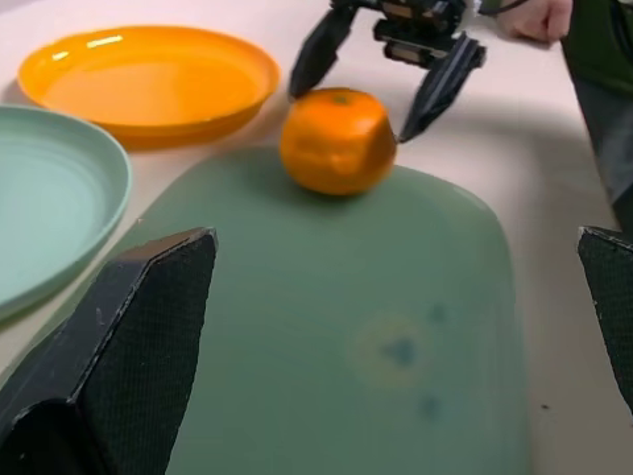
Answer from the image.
How wide is the orange fruit from the gripper's point of view (cm)? Leave out the unit.
Answer: 6.8
Camera distance of the orange fruit (cm)? Leave out the unit.
Answer: 28.8
